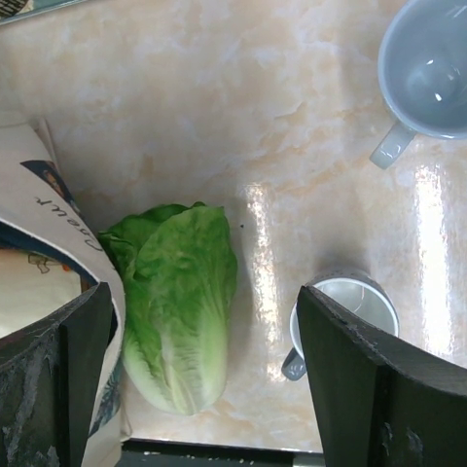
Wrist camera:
Taken left-right from the claw, the light blue mug is located 17.3 centimeters to the right.
The axial distance from the jaws to the lettuce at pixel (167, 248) is 10.9 centimeters.
The horizontal offset in the image from the tool tip to the lettuce is 3.0 centimeters to the left.
Looking down the gripper's axis, the fingertips are behind the light blue mug by 19.4 centimeters.
